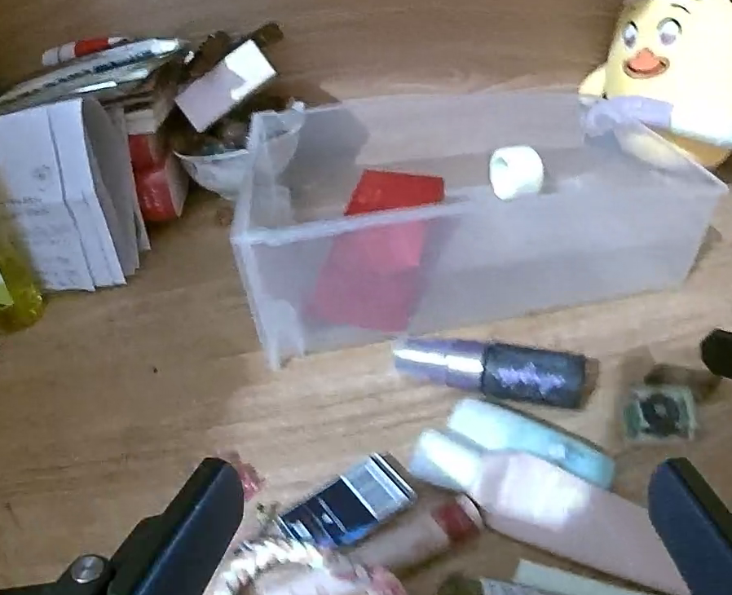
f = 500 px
**What distance is pixel [235, 38] from the camera at?**
15 inches

**Determine whether pixel [691, 118] is positioned at a distance of less than 9 inches from the camera. Yes or no?**
no

**the depth at pixel [199, 495]?**
4 inches

**At what distance from the camera does pixel [218, 546] appear?**
4 inches

**Of the two, pixel [113, 194] and pixel [510, 438], which is closest to the camera?**
pixel [510, 438]

